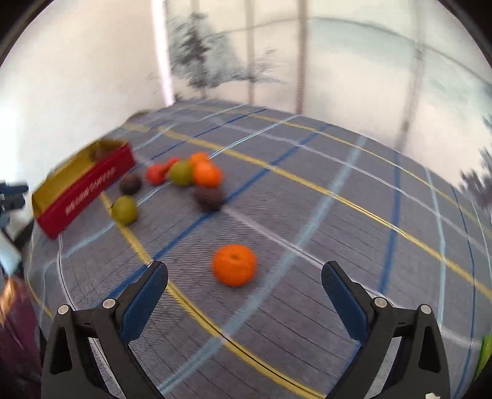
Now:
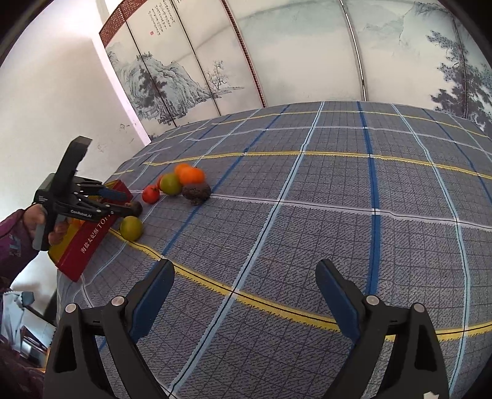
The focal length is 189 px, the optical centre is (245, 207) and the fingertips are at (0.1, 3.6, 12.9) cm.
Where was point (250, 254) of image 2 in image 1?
[249, 301]
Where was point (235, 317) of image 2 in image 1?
[218, 361]
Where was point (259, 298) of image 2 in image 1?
[247, 350]
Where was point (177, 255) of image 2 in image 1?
[170, 268]
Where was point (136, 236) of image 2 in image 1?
[129, 221]
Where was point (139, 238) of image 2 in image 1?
[130, 224]
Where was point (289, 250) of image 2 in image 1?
[290, 311]
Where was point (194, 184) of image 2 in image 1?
[208, 189]
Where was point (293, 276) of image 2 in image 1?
[286, 340]
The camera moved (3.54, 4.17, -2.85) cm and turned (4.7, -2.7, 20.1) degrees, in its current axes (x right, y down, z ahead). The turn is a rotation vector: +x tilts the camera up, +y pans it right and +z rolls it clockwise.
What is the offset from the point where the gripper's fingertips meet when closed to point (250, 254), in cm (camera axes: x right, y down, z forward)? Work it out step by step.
Match in image 1: (249, 301)
Lens distortion: too large to triangulate
Estimated depth: about 16.8 cm
Right of the camera = (x - centre x) * depth / focal length = (250 - 245) * 16.8 / 189 = 0.4 cm
Down from the camera = (y - centre y) * depth / focal length = (254 - 207) * 16.8 / 189 = 4.2 cm
From the fingertips = (right, down, depth) - fingertips = (0.4, 4.2, 16.8) - (0.1, 3.6, 12.9) = (0.3, 0.6, 3.9) cm
Between the fingers? no
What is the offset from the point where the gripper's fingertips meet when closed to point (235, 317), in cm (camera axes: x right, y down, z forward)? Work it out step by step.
Match in image 1: (218, 361)
Lens distortion: too large to triangulate
Estimated depth: about 12.7 cm
Right of the camera: about -0.8 cm
Down from the camera: about 8.4 cm
From the fingertips = (right, down, depth) - fingertips = (-0.8, 8.4, 12.7) - (0.1, 3.6, 12.9) = (-0.9, 4.8, -0.2) cm
Between the fingers? no
